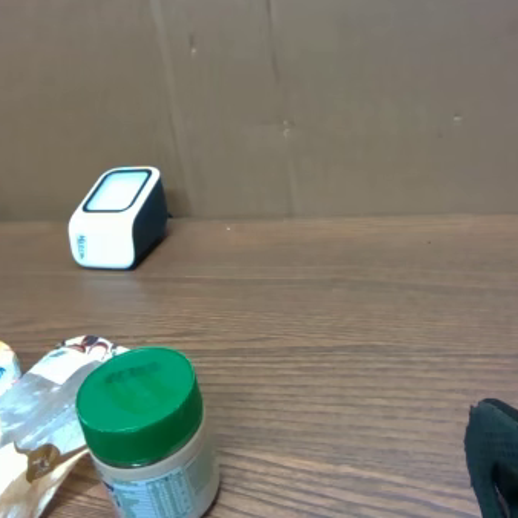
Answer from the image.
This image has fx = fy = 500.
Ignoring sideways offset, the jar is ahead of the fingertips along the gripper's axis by 12 centimeters.
